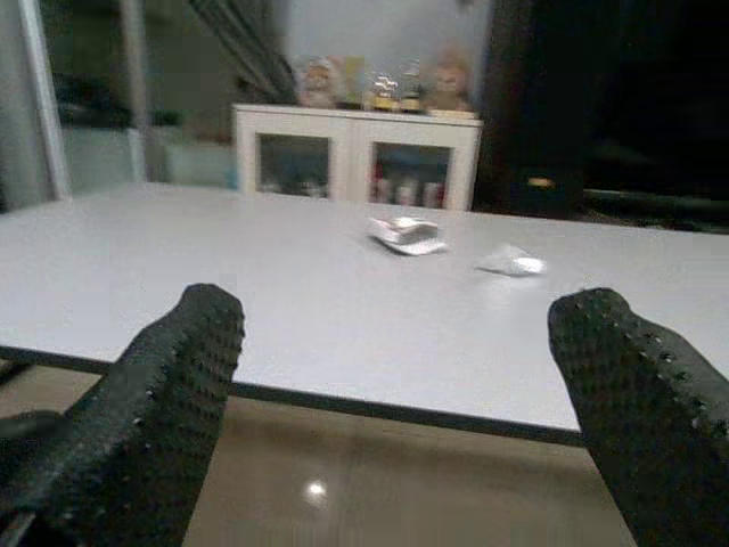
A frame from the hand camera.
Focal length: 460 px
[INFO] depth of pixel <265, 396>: 35 centimetres
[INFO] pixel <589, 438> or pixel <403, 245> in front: pixel <589, 438>
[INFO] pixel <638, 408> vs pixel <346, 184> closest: pixel <638, 408>
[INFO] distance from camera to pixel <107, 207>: 81 centimetres
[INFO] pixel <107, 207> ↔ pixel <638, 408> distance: 90 centimetres
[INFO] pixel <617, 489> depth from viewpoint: 8 centimetres
